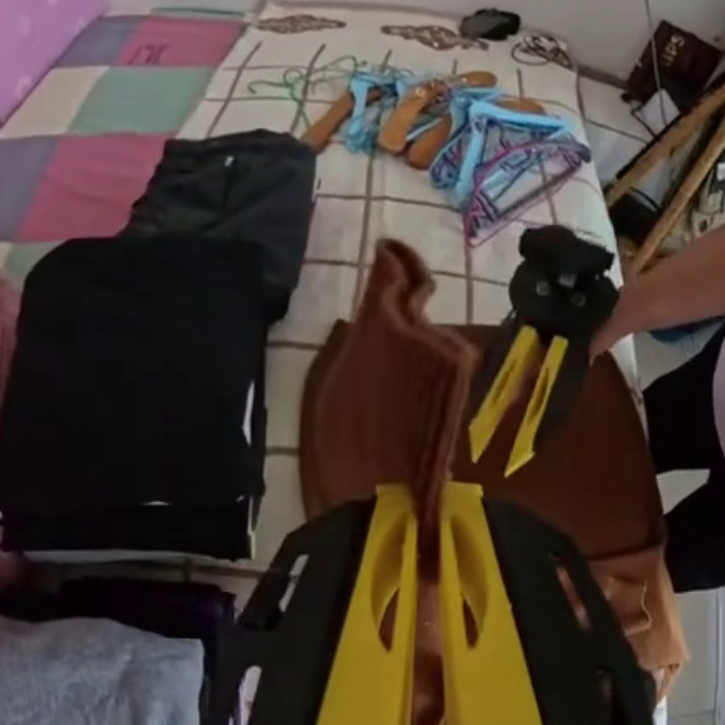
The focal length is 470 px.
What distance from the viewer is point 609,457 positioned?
0.502 m

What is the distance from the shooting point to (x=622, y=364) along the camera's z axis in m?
0.575

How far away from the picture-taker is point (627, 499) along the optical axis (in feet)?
1.562

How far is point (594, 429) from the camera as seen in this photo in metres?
0.519
